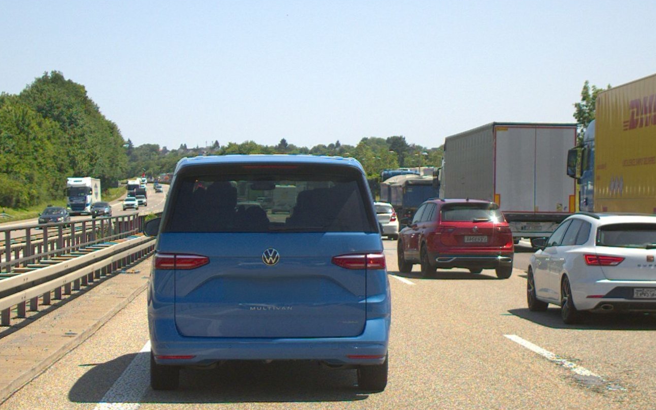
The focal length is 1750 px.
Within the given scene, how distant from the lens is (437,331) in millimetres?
20410

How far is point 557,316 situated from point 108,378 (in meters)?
9.93

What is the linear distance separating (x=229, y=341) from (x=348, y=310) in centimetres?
90

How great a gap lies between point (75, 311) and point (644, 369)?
8.70 metres

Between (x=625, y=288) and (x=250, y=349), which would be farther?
(x=625, y=288)

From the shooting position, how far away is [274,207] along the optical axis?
12774 mm

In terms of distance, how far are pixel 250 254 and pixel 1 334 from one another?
632cm

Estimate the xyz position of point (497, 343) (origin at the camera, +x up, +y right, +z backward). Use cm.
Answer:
(-147, 180, -1864)

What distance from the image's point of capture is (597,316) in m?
21.8

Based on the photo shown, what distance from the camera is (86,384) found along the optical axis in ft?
46.6

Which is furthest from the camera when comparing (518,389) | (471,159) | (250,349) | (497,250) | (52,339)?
(471,159)

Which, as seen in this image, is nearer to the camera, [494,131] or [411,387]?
[411,387]

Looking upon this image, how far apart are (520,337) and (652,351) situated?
178 cm

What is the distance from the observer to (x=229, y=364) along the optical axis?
41.7ft

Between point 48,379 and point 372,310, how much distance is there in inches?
129

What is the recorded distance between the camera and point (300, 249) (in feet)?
41.9

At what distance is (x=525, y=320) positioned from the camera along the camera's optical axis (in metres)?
22.2

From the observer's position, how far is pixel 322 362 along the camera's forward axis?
1273cm

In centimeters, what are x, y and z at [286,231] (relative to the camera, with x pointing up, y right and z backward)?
(-19, -31, -1282)

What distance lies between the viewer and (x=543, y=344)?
18.7 m

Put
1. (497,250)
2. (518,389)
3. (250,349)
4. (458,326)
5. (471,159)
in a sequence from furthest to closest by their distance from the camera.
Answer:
(471,159) > (497,250) > (458,326) > (518,389) > (250,349)

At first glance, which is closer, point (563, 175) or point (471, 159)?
point (563, 175)

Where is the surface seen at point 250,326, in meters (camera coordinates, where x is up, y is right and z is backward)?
(-0.88, -0.57, -12.80)
